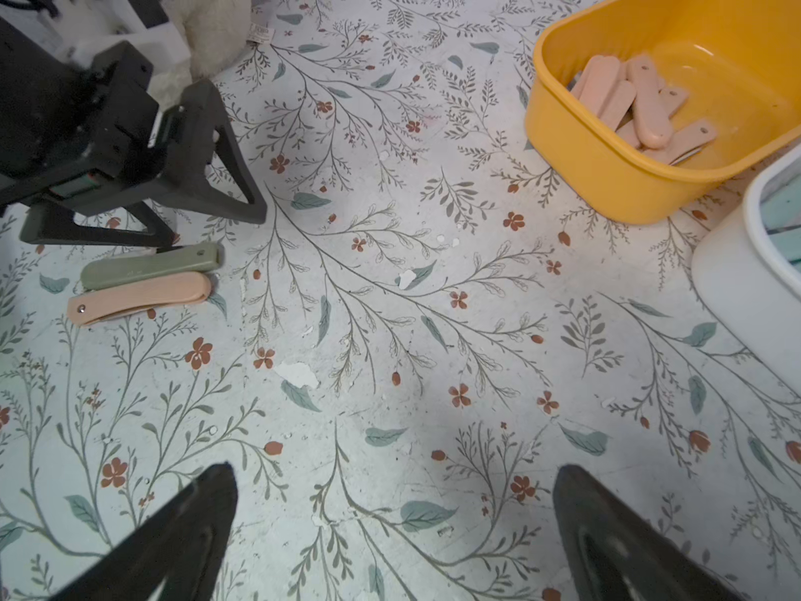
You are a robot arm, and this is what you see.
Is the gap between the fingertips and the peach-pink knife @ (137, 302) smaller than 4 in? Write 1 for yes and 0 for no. 0
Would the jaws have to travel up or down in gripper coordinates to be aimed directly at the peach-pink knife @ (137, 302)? down
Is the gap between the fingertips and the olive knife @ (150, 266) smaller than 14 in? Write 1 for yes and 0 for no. 1
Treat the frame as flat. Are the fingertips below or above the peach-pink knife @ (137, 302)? below
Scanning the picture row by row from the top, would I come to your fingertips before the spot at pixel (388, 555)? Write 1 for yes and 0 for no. 1
